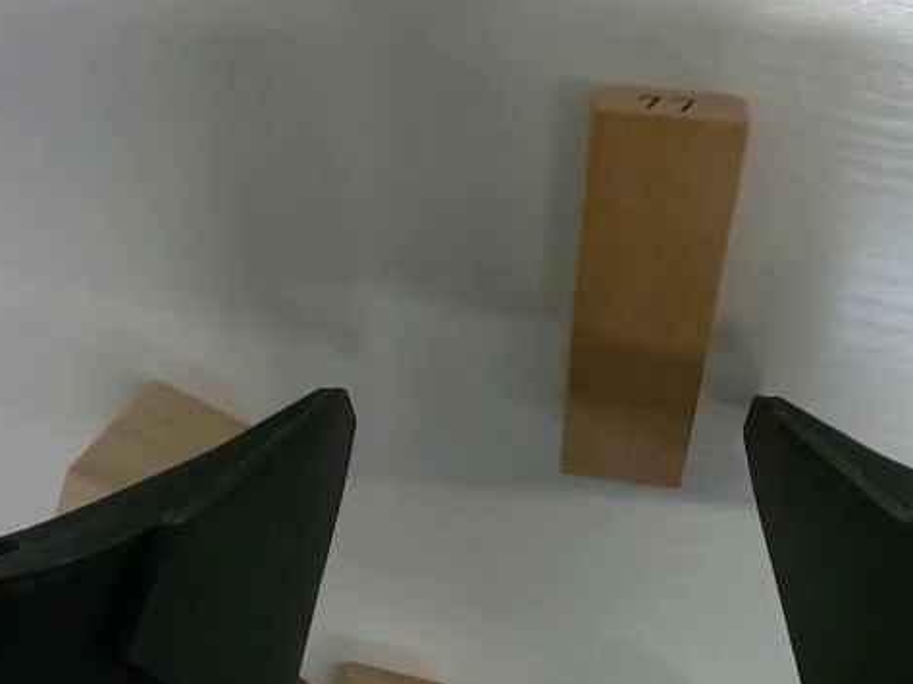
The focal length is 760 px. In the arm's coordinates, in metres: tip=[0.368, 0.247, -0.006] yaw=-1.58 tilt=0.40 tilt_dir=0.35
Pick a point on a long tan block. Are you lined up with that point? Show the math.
Long tan block: at (653, 288)
Where the gripper would land: (550, 383)
Gap right in the image ≈ 0.020 m
Gap up in the image ≈ 0.031 m
Image right, in the arm's axes = (cos(yaw), sin(yaw)) = (cos(-1.58), sin(-1.58)) = (-0.009, -1.000)
Image up, in the arm's axes = (-sin(yaw), cos(yaw)) = (1.000, -0.009)
Move = gap right × image right + gap up × image up = 0.020 × (-0.009, -1.000) + 0.031 × (1.000, -0.009) = (0.031, -0.020) m
Goal = tip + move = (0.368, 0.247) + (0.031, -0.020) = (0.399, 0.227) m
Length of the move = √(0.031² + (-0.020)²) = 0.037 m
Lined up (within 0.02 m)? 0.037 ≥ 0.02, so no
